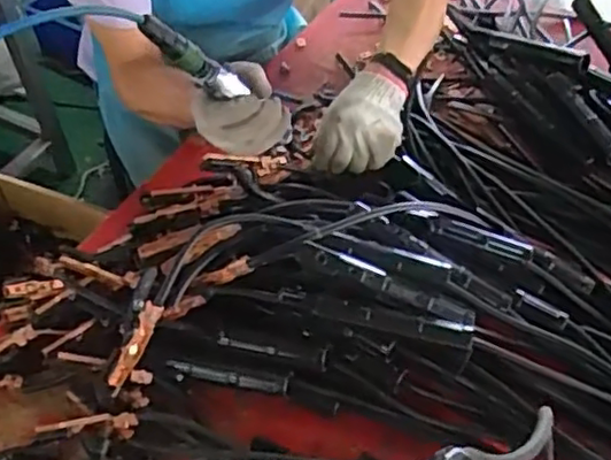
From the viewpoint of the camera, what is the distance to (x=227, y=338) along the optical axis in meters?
0.768

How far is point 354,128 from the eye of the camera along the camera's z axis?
89.3cm

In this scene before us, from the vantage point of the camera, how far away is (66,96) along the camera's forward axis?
2388 mm

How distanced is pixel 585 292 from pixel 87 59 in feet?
2.866

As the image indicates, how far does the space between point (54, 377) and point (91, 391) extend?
5.1cm

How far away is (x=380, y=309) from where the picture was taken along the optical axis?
71.4 centimetres

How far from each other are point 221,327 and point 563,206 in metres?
0.460

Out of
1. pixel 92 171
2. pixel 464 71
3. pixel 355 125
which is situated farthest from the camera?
pixel 92 171

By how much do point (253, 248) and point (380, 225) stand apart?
0.137 m

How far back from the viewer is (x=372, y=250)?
751mm

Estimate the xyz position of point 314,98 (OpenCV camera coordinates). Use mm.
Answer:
(13, -197, 1082)

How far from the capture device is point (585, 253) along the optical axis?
0.888 m

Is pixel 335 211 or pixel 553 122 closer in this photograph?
pixel 335 211

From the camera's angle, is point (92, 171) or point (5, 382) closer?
point (5, 382)

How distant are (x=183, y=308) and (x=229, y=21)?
1.684 ft

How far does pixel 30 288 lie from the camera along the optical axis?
2.894 feet

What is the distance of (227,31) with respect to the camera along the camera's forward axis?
3.690ft

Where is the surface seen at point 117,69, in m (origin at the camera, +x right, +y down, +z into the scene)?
(-0.266, -0.228, 1.040)

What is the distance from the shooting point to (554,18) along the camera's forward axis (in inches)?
48.02

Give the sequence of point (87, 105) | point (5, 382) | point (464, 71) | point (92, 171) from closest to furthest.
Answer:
point (5, 382)
point (464, 71)
point (92, 171)
point (87, 105)

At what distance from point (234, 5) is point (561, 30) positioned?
22.28 inches

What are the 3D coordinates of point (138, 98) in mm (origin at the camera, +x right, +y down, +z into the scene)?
(-233, -184, 1021)
